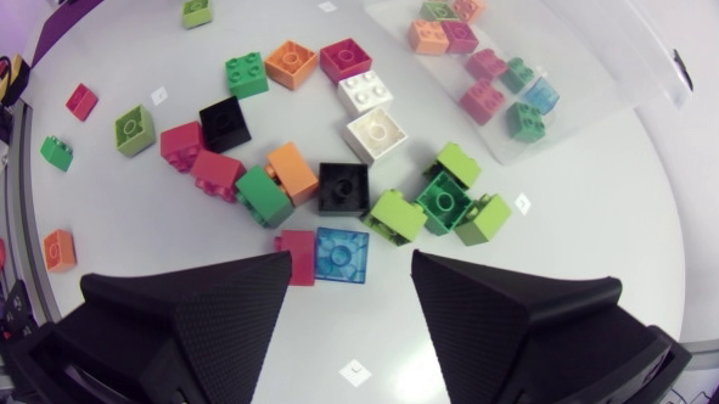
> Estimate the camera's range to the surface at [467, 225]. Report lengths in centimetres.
~18.0 cm
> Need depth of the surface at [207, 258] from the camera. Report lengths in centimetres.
~17.0 cm
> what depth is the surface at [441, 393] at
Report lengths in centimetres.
~16.7 cm
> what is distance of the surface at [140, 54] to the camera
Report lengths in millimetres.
~202 mm
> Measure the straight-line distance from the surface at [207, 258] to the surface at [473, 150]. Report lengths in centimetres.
~22.8 cm
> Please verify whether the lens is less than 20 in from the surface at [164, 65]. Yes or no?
yes
